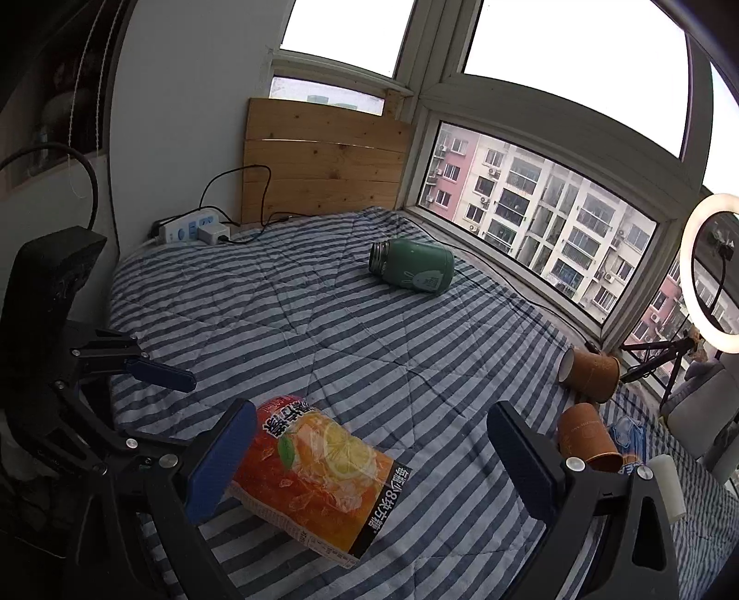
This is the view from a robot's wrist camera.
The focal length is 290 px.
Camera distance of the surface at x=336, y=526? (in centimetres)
11.4 centimetres
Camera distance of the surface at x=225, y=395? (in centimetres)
24.0 centimetres
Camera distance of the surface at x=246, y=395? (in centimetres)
24.6 centimetres
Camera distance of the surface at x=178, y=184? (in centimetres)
41.1 centimetres
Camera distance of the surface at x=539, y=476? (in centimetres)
6.6 centimetres
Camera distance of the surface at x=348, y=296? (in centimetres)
40.3 centimetres
